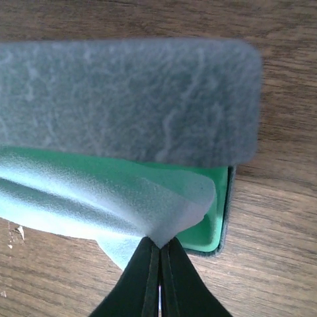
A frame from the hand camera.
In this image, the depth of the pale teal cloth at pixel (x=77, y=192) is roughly 10.2 centimetres.
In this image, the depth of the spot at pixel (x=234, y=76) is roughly 3.3 centimetres.
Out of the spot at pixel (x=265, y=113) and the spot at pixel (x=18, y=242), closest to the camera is the spot at pixel (x=265, y=113).
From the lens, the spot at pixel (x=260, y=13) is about 10.0 centimetres away.
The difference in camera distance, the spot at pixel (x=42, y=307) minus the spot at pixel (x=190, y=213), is 9.1 centimetres.
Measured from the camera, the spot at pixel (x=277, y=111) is 10.7 centimetres away.
